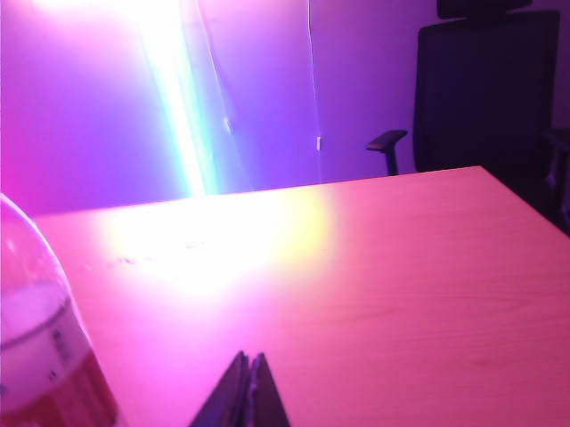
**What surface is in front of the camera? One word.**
Table

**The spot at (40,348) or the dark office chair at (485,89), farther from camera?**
Of the spot at (40,348) and the dark office chair at (485,89), the one sitting further away is the dark office chair.

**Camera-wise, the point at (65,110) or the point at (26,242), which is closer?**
For the point at (65,110) versus the point at (26,242), closer to the camera is the point at (26,242).

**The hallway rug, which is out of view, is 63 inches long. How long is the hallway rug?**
63 inches

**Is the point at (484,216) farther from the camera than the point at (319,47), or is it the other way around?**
Measured from the camera, the farther of the point at (484,216) and the point at (319,47) is the point at (319,47).

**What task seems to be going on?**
Unclear; nothing is being gripped

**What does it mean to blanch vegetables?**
Boil briefly, then chill in ice water

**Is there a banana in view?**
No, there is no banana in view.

